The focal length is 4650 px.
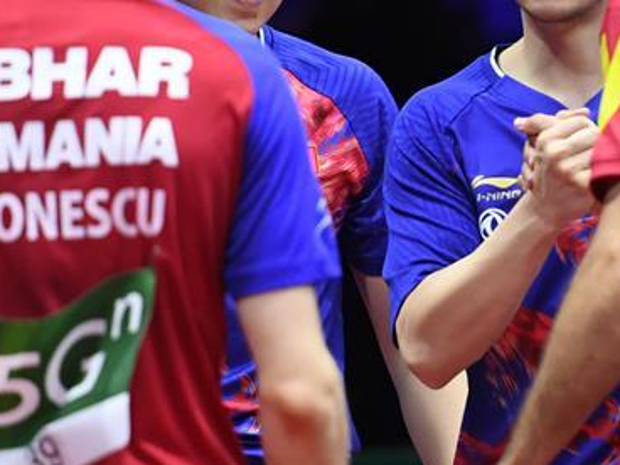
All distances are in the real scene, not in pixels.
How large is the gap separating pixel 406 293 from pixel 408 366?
13 centimetres

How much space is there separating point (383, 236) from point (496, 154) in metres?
0.68

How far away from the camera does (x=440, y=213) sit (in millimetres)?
8193

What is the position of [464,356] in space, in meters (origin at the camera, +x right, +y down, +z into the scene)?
(0.26, 0.21, 7.83)

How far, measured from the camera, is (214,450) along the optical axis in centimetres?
621

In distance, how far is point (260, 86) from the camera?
20.4 feet

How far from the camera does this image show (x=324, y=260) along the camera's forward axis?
6.21 meters

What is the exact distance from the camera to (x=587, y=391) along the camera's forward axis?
652cm

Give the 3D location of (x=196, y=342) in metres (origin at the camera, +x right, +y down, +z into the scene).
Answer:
(-0.15, 0.15, 6.16)

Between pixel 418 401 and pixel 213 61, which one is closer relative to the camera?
pixel 213 61

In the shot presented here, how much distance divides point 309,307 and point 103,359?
0.97 ft

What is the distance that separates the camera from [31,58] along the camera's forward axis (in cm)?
608

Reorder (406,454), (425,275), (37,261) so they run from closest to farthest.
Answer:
(37,261)
(425,275)
(406,454)

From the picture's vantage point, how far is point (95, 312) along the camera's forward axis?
602 centimetres

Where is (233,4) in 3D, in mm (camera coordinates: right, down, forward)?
(-140, -415, 8469)

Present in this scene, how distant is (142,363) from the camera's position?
6.08 meters

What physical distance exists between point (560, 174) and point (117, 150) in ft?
4.41

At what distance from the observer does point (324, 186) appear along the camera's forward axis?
8.62 meters

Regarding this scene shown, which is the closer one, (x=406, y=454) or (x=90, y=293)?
(x=90, y=293)

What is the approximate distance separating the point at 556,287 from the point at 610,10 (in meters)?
1.29

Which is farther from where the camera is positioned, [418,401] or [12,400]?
[418,401]

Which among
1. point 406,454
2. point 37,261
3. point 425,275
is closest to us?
point 37,261

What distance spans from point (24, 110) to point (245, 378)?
2.11 meters
